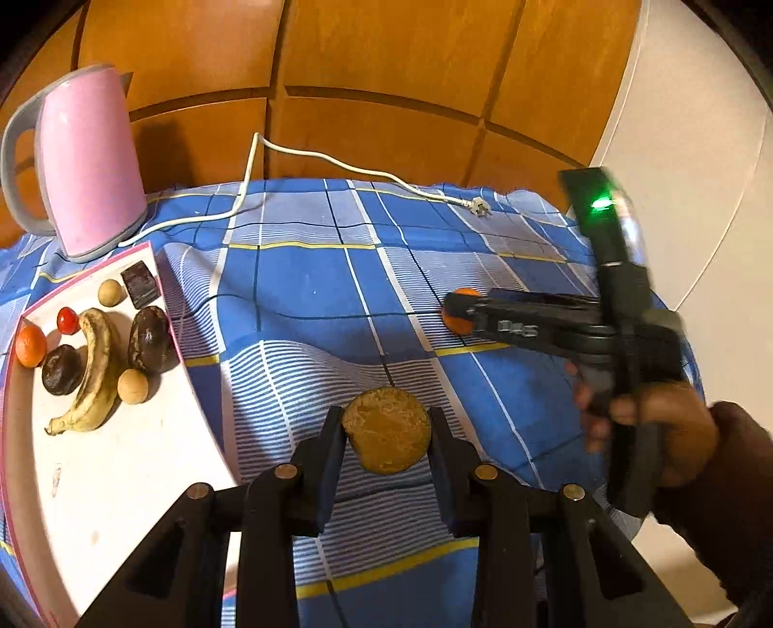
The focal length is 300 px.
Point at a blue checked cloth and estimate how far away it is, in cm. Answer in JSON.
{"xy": [300, 295], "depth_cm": 25.2}
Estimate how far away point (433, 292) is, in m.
0.297
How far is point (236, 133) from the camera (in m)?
0.350
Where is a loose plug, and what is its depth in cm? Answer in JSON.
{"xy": [479, 206], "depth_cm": 46.3}
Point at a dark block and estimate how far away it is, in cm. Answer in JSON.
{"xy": [140, 284], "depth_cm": 18.1}
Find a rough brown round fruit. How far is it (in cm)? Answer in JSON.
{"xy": [387, 437], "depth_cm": 9.9}
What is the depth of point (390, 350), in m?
0.231
